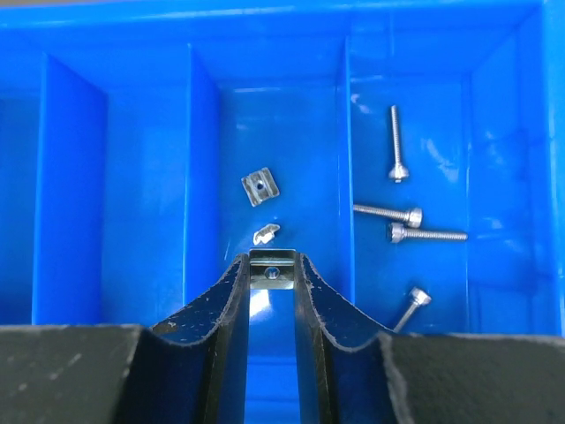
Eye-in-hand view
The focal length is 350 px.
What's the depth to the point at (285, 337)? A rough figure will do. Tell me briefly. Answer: It's 9 in away.
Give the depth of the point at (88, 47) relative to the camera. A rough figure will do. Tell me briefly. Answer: 7 in or so.
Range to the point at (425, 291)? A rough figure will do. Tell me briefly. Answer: Its depth is about 9 in.
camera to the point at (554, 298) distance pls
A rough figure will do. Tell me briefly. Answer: Approximately 6 in.
